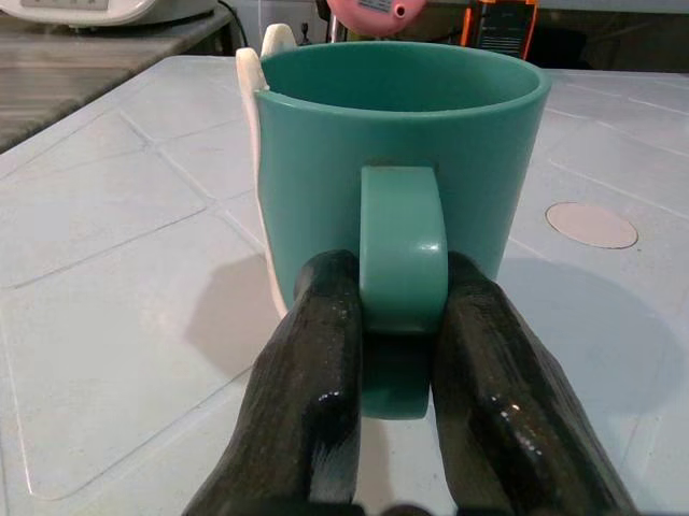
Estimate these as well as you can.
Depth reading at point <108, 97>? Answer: About 16.0 in.
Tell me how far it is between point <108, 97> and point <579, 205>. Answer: About 16.1 in.
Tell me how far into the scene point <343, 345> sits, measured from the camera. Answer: About 2.5 in.
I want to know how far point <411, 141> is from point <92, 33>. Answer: About 28.2 in.
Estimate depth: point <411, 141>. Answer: About 3.4 in.
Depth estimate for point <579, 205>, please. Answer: About 10.6 in.
